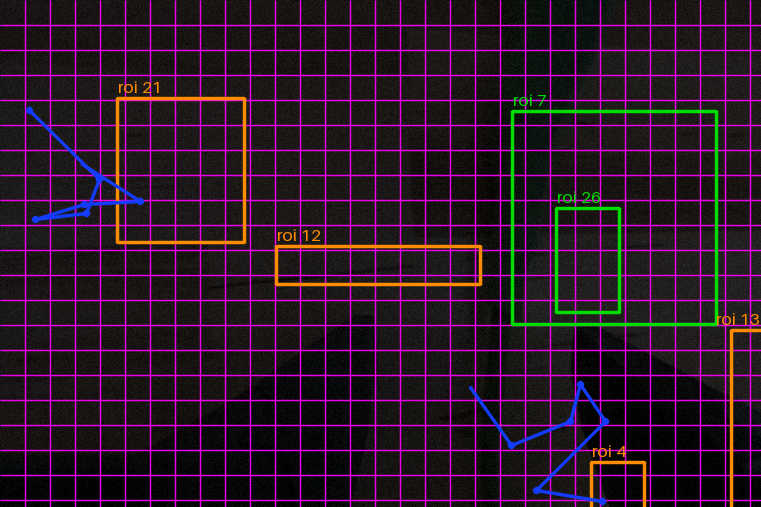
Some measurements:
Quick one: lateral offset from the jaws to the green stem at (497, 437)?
0.3 centimetres right
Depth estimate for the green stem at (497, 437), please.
About 10.2 centimetres
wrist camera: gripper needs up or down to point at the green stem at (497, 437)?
Down
